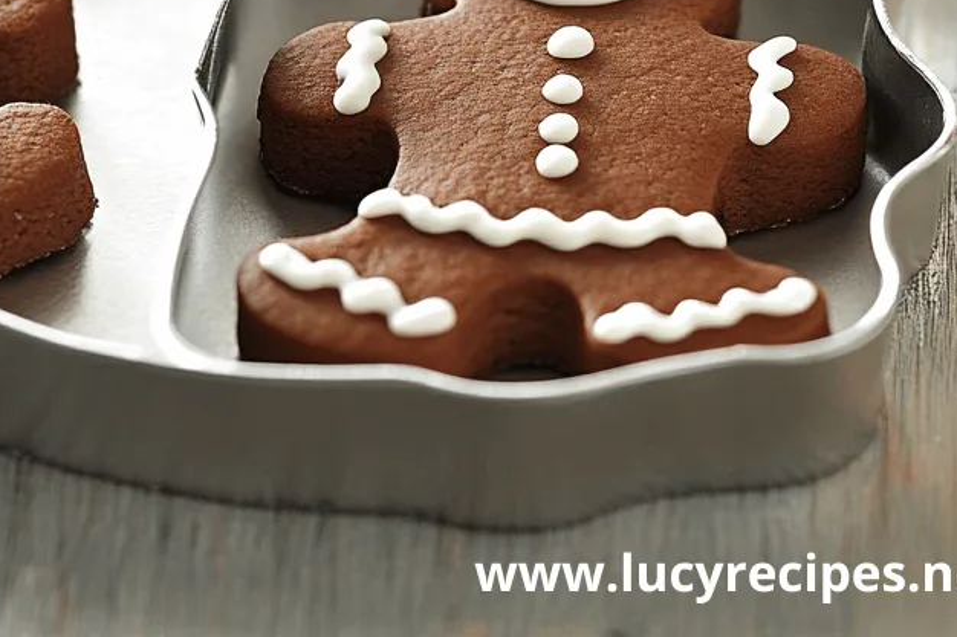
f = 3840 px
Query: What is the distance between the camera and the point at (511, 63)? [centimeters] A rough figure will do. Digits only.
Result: 44
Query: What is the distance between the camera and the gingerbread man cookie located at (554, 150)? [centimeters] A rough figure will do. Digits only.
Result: 43
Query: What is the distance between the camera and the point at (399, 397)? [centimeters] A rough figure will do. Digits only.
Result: 40
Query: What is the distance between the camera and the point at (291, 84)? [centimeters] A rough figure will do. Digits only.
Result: 44
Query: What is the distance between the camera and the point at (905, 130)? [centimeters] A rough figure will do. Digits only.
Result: 44
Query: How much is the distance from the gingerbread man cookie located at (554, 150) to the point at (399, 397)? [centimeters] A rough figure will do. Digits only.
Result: 4
